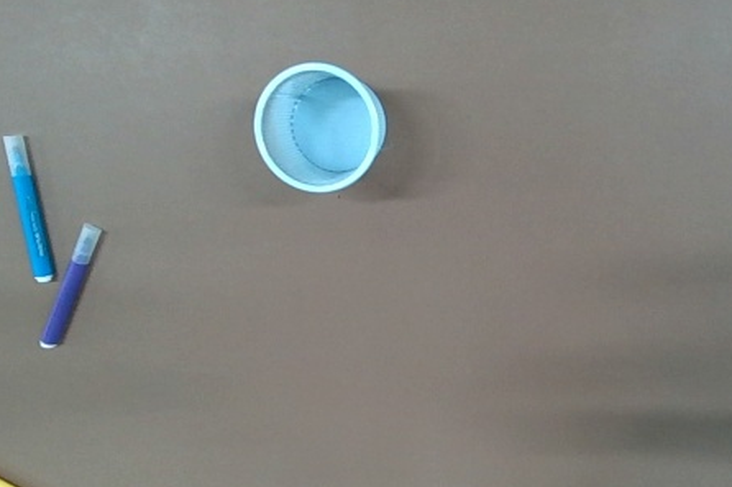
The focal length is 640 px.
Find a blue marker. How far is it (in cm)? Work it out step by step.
Position in the image: (32, 220)
Opposite edges: (13, 136), (46, 280)
Span in pixels = sqrt((46 - 13)^2 + (280 - 136)^2) = 148 px
True span: about 13.1 cm
Depth = focal length * true span / span in pixels = 640 * 13.1 / 148 = 56.6 cm
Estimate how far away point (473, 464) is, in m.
0.641
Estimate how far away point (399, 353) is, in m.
0.609
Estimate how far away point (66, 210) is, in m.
0.580
